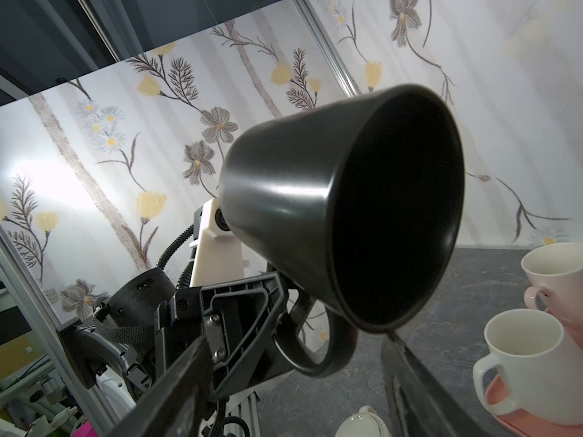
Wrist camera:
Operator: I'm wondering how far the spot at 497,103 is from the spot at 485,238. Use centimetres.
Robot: 35.5 centimetres
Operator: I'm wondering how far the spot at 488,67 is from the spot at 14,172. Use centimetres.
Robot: 110.9 centimetres
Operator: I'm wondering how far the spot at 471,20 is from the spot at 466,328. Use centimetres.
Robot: 58.2 centimetres
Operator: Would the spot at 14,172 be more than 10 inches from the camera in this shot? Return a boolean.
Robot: true
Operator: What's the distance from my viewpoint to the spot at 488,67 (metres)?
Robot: 0.503 metres
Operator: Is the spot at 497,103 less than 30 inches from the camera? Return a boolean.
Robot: true
